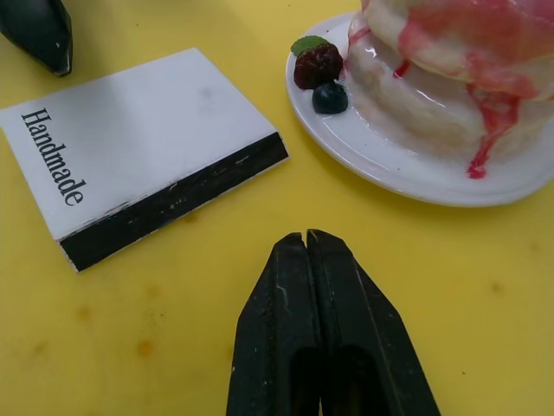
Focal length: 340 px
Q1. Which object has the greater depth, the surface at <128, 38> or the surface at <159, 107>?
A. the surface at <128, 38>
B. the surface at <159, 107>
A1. A. the surface at <128, 38>

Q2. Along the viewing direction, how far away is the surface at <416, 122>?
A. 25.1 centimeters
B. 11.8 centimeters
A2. B. 11.8 centimeters

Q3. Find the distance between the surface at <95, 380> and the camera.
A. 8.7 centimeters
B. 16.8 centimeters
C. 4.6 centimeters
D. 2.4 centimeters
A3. A. 8.7 centimeters

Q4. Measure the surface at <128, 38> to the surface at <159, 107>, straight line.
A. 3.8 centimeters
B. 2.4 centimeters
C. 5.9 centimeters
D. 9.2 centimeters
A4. C. 5.9 centimeters

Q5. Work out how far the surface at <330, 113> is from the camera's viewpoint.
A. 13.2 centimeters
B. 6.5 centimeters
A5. A. 13.2 centimeters

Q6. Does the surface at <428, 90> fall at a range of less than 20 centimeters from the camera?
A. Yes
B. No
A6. A. Yes

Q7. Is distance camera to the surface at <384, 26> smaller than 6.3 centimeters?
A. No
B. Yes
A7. A. No

